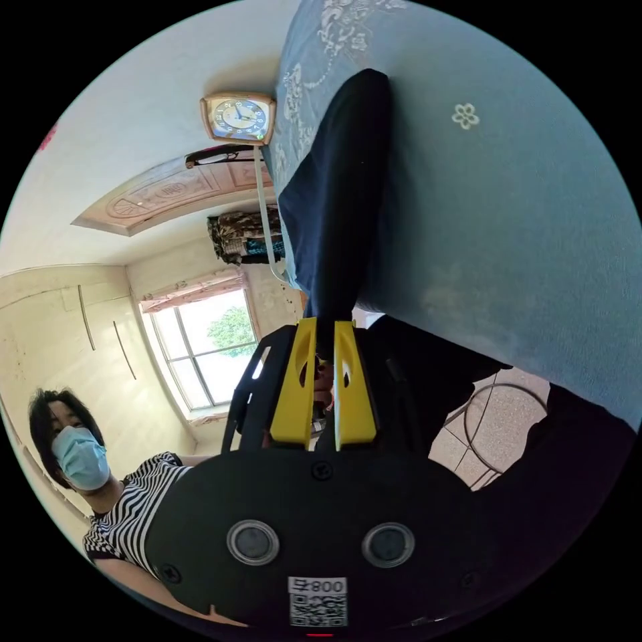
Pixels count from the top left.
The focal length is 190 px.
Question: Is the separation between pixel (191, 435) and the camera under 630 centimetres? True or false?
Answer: true

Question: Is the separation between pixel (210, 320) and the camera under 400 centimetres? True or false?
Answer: true

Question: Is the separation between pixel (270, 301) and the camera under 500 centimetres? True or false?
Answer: true

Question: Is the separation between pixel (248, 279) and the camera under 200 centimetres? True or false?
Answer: false

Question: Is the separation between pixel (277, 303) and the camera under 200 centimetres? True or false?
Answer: false

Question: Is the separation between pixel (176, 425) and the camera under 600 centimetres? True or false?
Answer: true

